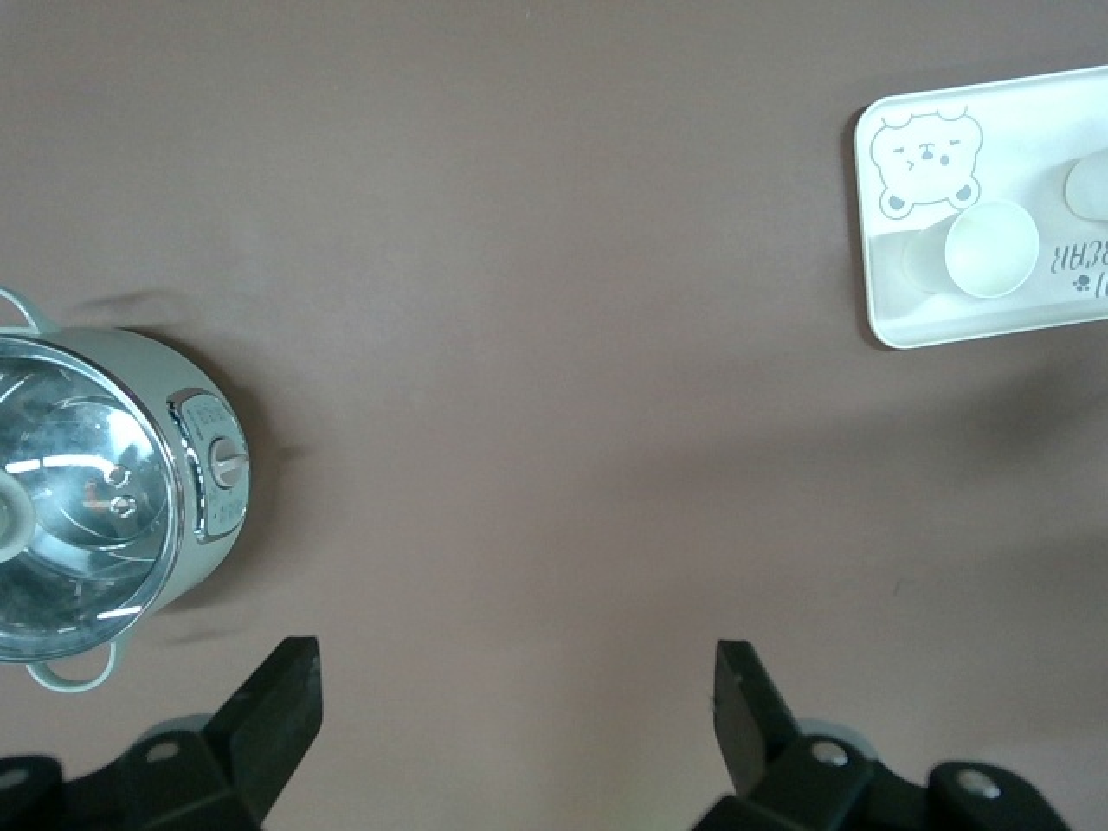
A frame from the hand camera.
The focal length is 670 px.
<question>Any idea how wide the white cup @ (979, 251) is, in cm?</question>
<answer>7.0 cm</answer>
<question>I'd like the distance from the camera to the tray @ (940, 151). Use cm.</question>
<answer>59.7 cm</answer>
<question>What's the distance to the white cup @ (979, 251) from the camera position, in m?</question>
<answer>0.527 m</answer>
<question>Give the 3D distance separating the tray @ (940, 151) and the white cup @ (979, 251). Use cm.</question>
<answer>13.0 cm</answer>
